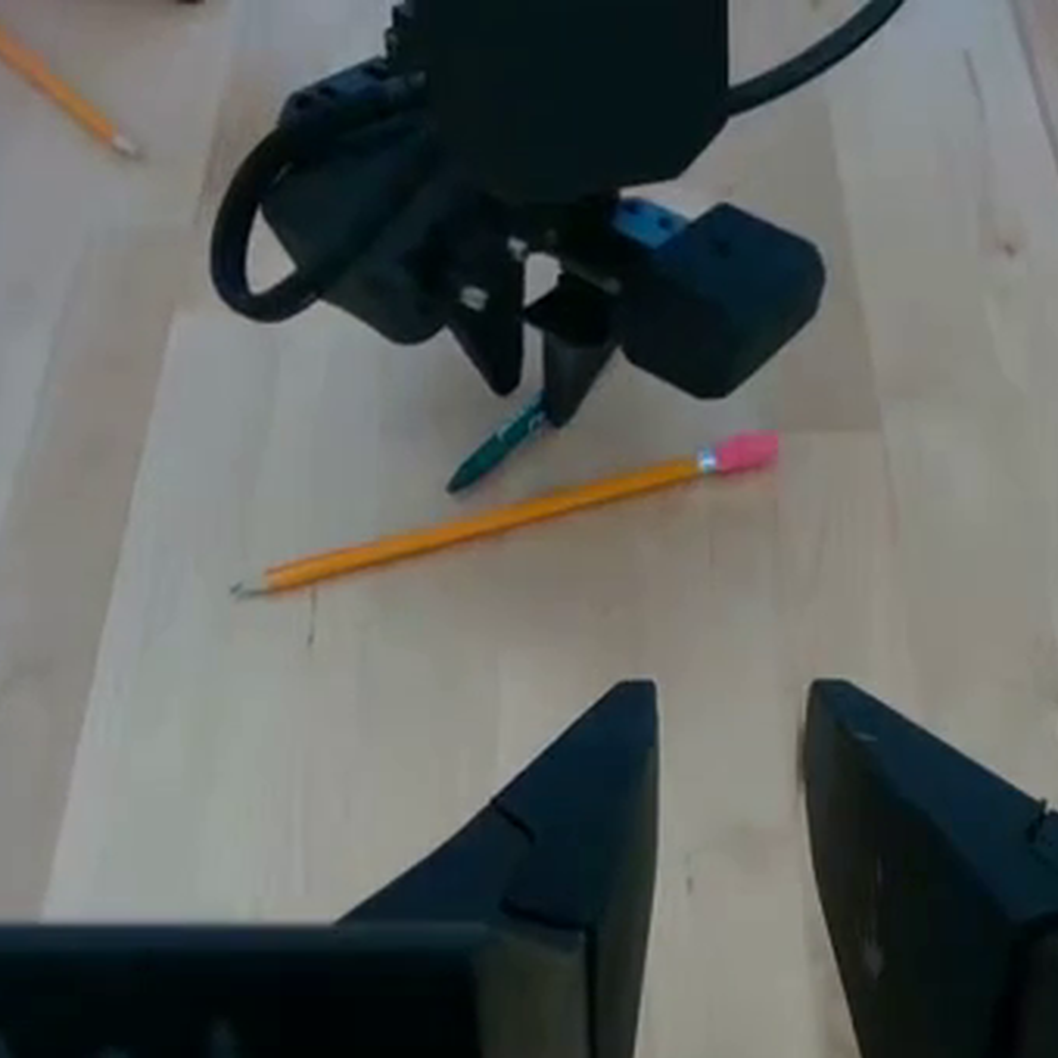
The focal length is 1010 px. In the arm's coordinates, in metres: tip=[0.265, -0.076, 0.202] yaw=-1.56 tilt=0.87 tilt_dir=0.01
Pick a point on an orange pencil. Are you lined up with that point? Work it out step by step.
Orange pencil: pixel (748, 449)
Where the gripper would land if lowered straight down: (678, 999)
Error right in the picture ≈ 0.029 m
Error up in the picture ≈ 0.186 m
Picture right, in the arm's axes = (cos(yaw), sin(yaw)) = (cos(-1.56), sin(-1.56)) = (0.011, -1.000)
Picture up, in the arm's axes = (-sin(yaw), cos(yaw)) = (1.000, 0.011)
Move = error right * picture right + error up * picture up = 0.029 * (0.011, -1.000) + 0.186 * (1.000, 0.011) = (0.186, -0.027) m
Goal = tip + move = (0.265, -0.076) + (0.186, -0.027) = (0.451, -0.103) m
Length of the move = sqrt(0.186^2 + (-0.027)^2) = 0.188 m
Lined up (within 0.02 m)? 0.188 >= 0.02, so no
